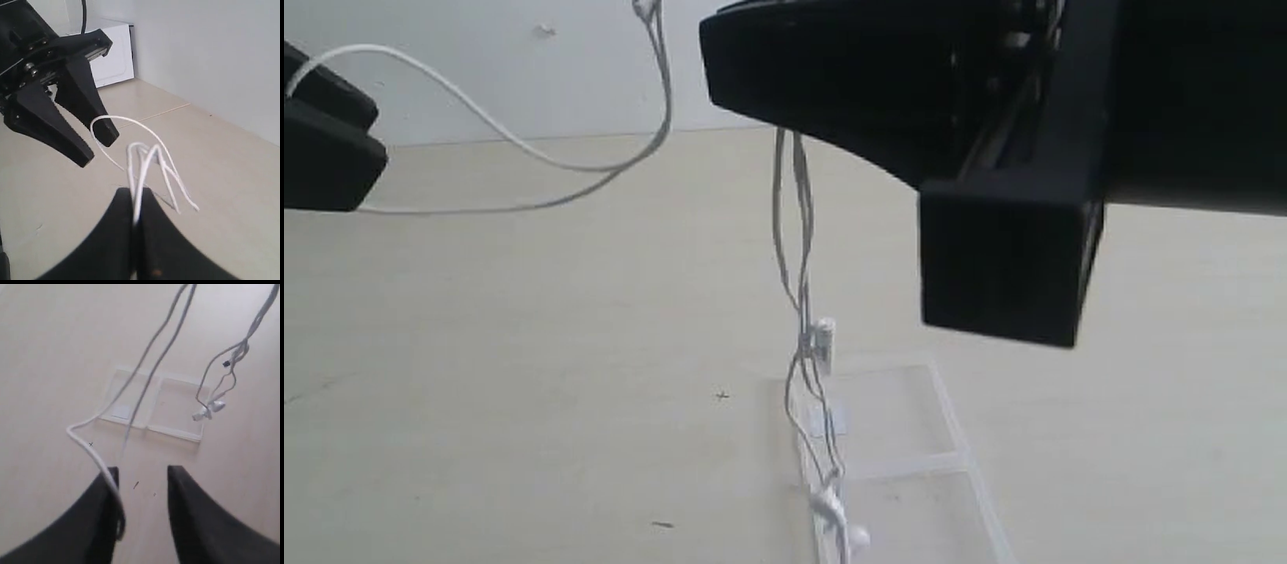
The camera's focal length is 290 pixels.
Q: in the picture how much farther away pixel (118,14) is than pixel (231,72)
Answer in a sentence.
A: The extra depth of pixel (118,14) over pixel (231,72) is 49 cm.
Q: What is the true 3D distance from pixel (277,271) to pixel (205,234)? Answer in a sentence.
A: In the real scene, pixel (277,271) and pixel (205,234) are separated by 13 cm, point to point.
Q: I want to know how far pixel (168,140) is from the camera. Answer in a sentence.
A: The depth of pixel (168,140) is 87 cm.
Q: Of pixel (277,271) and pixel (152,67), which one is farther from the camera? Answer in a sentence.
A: In terms of distance to the camera, between pixel (152,67) and pixel (277,271) the larger belongs to pixel (152,67).
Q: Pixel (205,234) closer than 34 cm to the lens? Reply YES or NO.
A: NO.
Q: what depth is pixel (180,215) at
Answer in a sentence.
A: The photo places pixel (180,215) at a depth of 61 cm.
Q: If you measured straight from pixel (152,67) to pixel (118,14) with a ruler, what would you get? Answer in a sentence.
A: The distance of pixel (152,67) from pixel (118,14) is about 34 cm.
